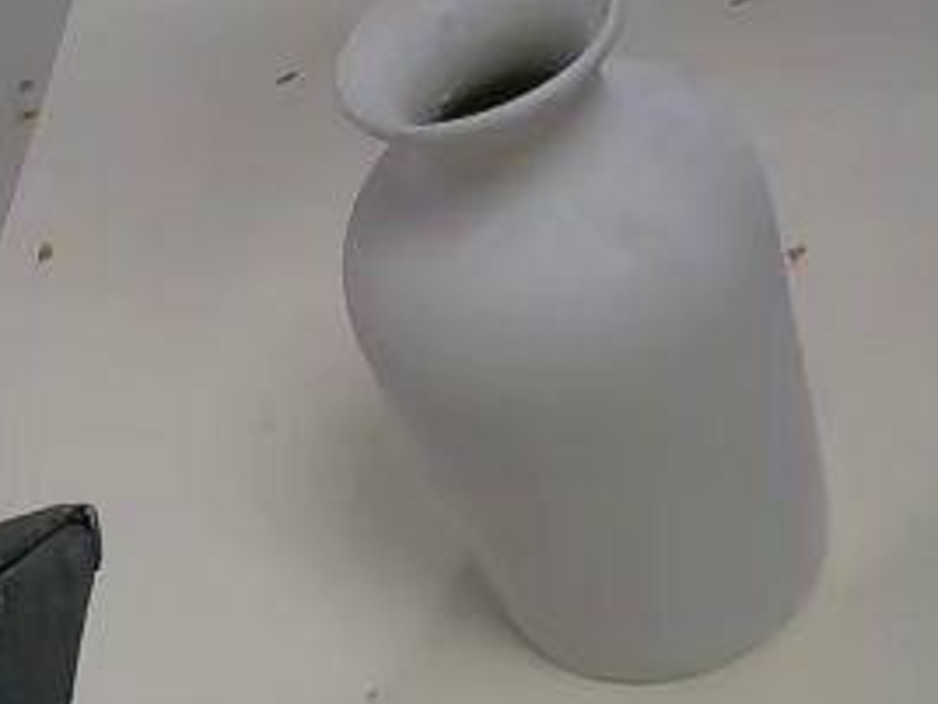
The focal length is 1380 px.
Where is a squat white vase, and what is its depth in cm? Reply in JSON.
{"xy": [568, 285], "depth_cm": 21.5}
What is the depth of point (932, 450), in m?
0.30
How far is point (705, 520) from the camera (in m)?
0.26
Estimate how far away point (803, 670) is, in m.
0.28
